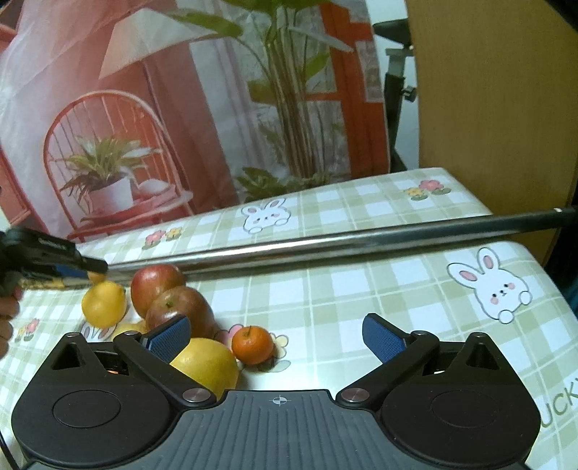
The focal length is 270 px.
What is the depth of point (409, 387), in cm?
5.6
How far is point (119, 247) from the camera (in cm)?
44.5
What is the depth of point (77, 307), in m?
0.337
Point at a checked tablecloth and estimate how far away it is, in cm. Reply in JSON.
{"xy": [361, 289], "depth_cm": 25.5}
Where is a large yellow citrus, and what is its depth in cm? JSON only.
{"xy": [207, 363], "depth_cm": 17.9}
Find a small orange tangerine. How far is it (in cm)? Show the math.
Position in the image: (252, 344)
Edges: (242, 327), (263, 363)
Span in pixels = sqrt((263 - 242)**2 + (363 - 327)**2) = 42 px
True span ~ 3.5 cm
Depth = focal length * true span / span in pixels = 270 * 3.5 / 42 = 22.5 cm
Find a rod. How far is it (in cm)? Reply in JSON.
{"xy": [325, 242], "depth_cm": 28.4}
